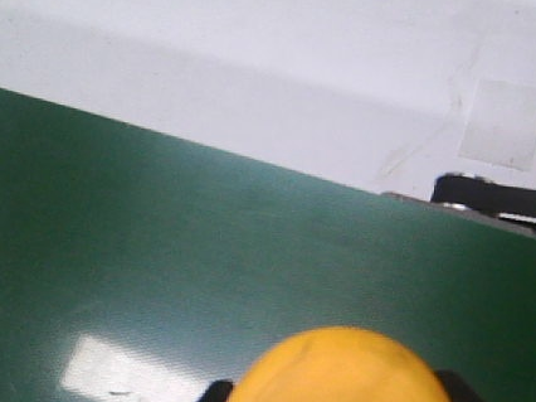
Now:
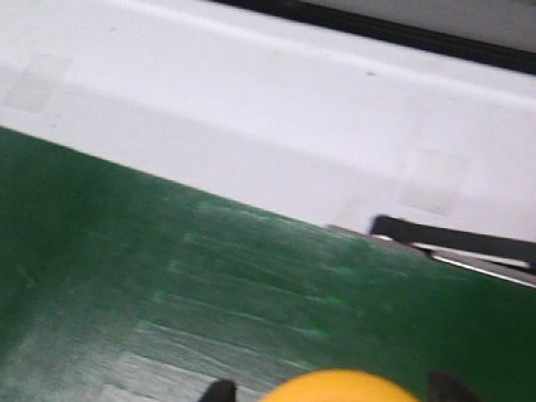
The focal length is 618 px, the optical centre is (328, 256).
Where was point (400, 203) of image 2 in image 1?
[461, 155]
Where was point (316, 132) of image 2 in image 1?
[341, 64]
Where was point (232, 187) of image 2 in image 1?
[233, 139]
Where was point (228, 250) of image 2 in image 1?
[245, 231]
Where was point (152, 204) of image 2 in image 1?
[129, 167]
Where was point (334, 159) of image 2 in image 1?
[367, 98]
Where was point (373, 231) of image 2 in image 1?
[440, 197]
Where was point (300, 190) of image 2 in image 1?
[324, 142]
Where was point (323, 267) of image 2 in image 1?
[388, 253]
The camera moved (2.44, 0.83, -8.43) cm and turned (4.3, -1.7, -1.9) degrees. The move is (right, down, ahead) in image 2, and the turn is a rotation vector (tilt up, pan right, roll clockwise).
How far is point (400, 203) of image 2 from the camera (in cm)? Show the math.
Same point in image 1: (461, 155)
Lens distortion: small
With the camera's turn undone = (461, 155) rotated by (-4.3, 1.7, 1.9) degrees = (482, 206)
Disparity in x = 482 - 400 = 82 px
Pixels from centre = 482 - 328 = 154 px
Depth = (focal length × move right - pixels from centre × move ahead) / disparity = (618 × 2.44 - 154 × (-8.43)) / 82 = (1507.92 - (-1298.22)) / 82 = 2806.14 / 82 = 34.2 cm
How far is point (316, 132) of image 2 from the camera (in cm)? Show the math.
Same point in image 1: (341, 64)
Lens distortion: small
With the camera's turn undone = (341, 64) rotated by (-4.3, 1.7, 1.9) degrees = (364, 114)
Disparity in x = 364 - 316 = 48 px
Pixels from centre = 364 - 328 = 36 px
Depth = (focal length × move right - pixels from centre × move ahead) / disparity = (618 × 2.44 - 36 × (-8.43)) / 48 = (1507.92 - (-303.48)) / 48 = 1811.4 / 48 = 37.7 cm
